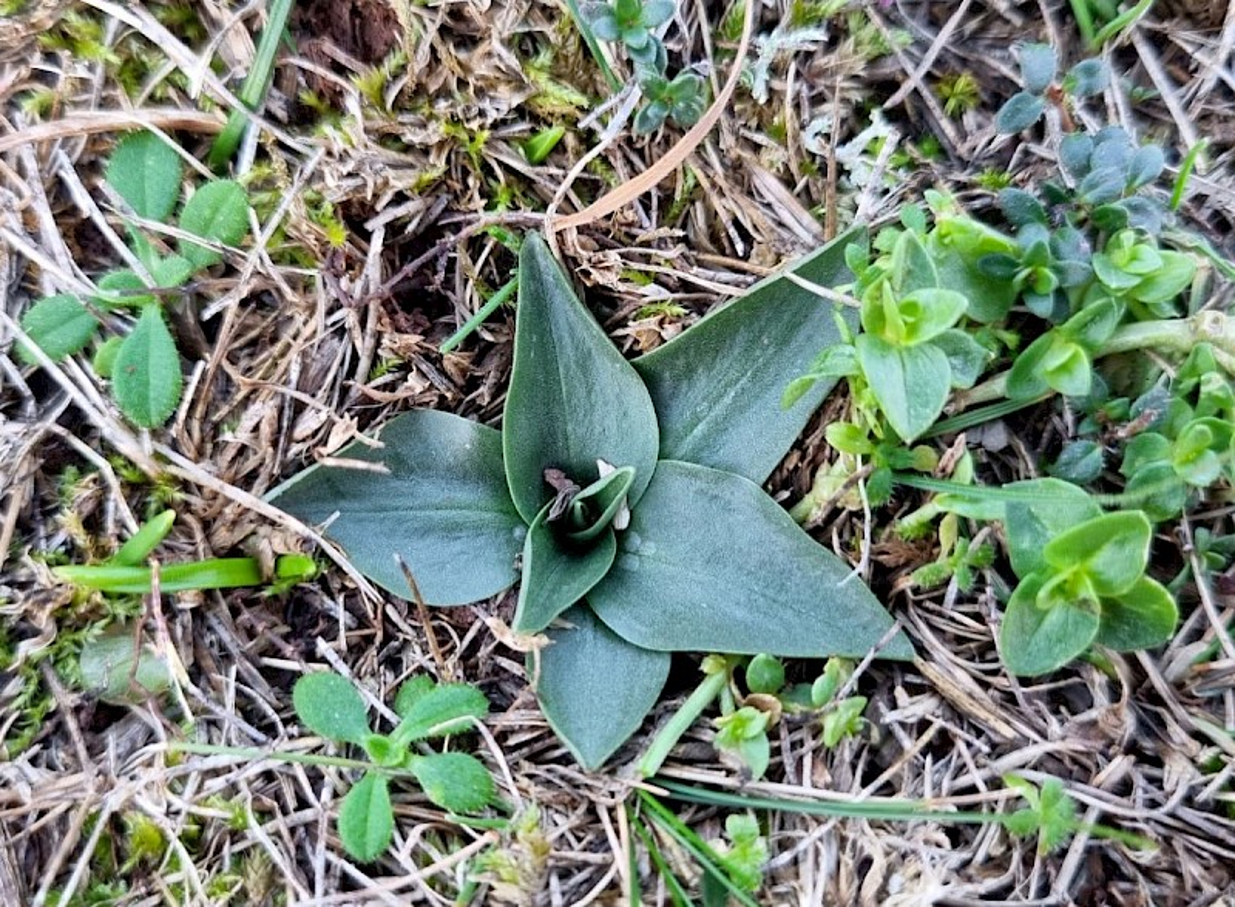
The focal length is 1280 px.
Q1. How long would the dark green leaf at (734, 575) be if I held it up to a ruler?
A: 0.03 m
B: 0.05 m
C: 0.10 m
A1. A

Q2. How much jaw opening does the basal leaf rosette require?
A: 0.01 m
B: 0.10 m
C: 0.02 m
D: 0.05 m
A2. D

Q3. From this vantage point, how far off is the basal leaf rosette?
A: 0.07 m
B: 0.12 m
A3. B

Q4. I'd like the distance from the camera to the dark green leaf at (734, 575).
A: 0.12 m
B: 0.35 m
C: 0.07 m
D: 0.21 m
A4. A

